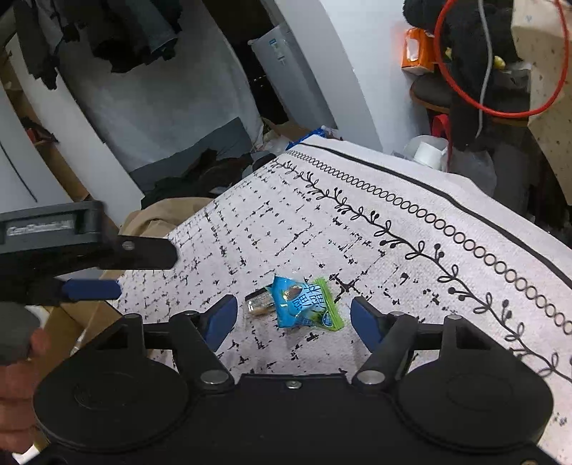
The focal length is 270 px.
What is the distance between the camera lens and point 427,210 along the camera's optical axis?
21.4 centimetres

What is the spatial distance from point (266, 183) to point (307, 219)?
12.8 centimetres

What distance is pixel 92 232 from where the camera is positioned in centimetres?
9.0

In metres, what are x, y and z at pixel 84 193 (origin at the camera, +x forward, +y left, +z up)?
(1.388, 1.434, 0.282)

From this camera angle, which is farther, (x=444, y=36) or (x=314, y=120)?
(x=314, y=120)

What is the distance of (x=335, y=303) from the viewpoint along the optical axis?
20.9cm

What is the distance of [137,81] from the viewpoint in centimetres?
132.5

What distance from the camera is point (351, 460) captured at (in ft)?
0.107

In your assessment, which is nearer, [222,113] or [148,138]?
[148,138]

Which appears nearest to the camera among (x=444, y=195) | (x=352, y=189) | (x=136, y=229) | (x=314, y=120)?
(x=444, y=195)

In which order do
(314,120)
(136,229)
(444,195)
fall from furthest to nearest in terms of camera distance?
(314,120)
(136,229)
(444,195)

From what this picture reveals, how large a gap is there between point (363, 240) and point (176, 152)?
1.819 metres

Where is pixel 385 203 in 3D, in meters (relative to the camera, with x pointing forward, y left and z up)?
(0.249, -0.089, 0.031)

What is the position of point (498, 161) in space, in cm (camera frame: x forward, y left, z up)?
(47.5, -48.4, 17.2)

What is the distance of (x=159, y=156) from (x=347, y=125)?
1.412m

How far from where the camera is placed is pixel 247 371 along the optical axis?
194 millimetres

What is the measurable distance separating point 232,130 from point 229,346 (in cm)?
180.0

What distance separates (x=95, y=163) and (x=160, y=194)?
57.0 centimetres

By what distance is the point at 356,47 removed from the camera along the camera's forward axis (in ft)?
1.889

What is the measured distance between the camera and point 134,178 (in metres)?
1.593

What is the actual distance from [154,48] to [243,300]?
1177 millimetres

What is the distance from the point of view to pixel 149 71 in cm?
133.1

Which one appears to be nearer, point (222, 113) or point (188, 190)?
point (188, 190)
